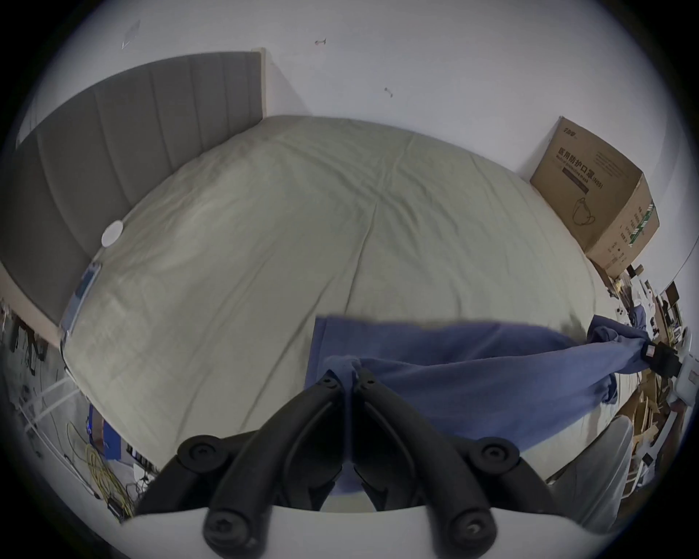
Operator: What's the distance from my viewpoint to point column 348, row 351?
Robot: I'd say 183 mm.
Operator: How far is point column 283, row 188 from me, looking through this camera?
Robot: Roughly 335 mm from the viewpoint.
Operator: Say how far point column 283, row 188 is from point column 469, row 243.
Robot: They're about 339 mm apart.
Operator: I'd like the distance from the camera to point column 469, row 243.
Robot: Maybe 311 mm.
